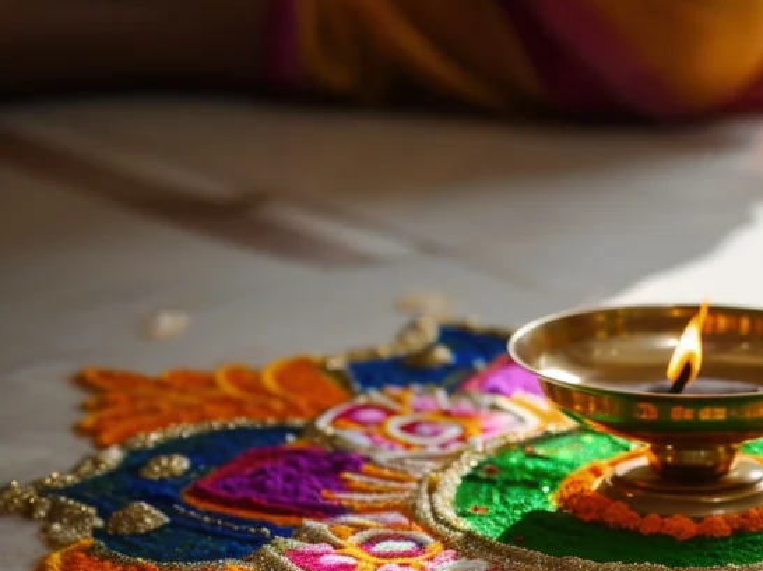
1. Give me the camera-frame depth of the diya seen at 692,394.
Estimated at 74.8 cm.
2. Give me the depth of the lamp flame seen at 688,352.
Estimated at 76.2 cm.
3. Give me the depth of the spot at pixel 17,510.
Estimated at 78.6 cm.
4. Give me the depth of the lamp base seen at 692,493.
Estimated at 77.8 cm.
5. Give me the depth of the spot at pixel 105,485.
Estimated at 80.6 cm.
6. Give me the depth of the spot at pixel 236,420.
Estimated at 85.8 cm.
